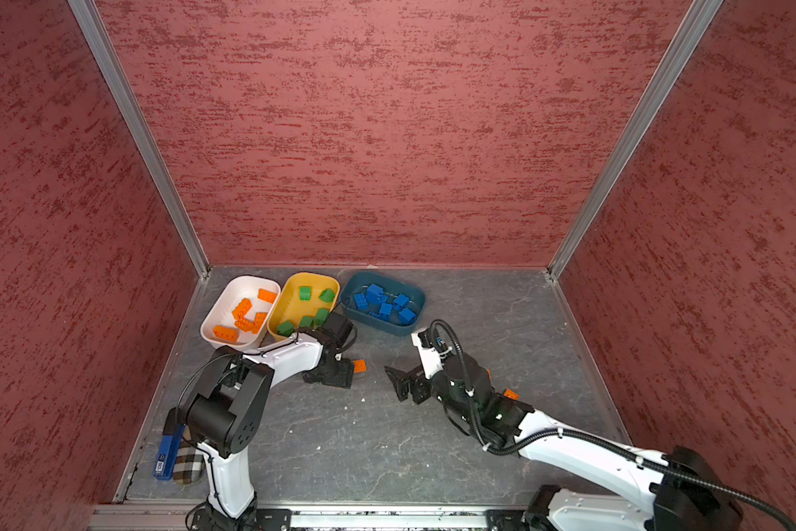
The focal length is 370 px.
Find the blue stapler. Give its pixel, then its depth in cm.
(167, 453), 82.2 cm
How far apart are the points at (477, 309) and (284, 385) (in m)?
0.614
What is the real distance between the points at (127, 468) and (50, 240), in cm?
55.9
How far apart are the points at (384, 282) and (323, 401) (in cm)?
39.8
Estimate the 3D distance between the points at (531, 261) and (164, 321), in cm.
117.9
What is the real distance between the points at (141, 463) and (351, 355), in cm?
55.8
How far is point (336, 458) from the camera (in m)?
0.854
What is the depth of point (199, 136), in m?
0.927
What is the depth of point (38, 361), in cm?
64.1
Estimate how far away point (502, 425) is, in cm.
58.7
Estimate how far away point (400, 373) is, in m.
0.713
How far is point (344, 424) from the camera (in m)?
0.902
